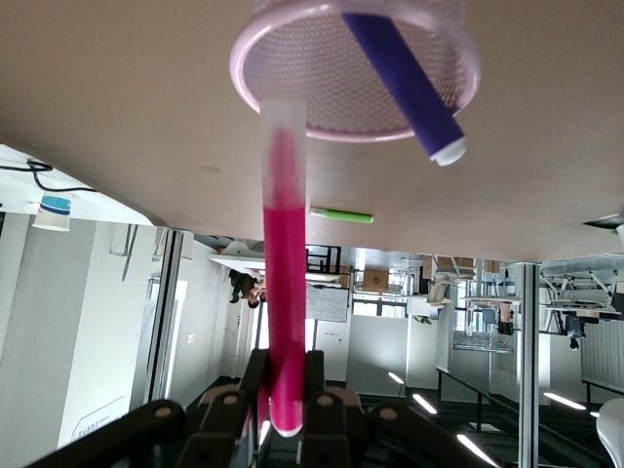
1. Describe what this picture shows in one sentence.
An upside-down view of an indoor workspace shows a black gripper holding a pink marker-like object near a mesh cup on a table, with a purple marker in the cup and a green one lying nearby.
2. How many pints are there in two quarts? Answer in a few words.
Four pints
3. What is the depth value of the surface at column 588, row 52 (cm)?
24.2
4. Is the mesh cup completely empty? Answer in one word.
No
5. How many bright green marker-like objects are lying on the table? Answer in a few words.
Just one
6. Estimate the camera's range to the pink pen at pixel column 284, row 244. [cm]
12.9
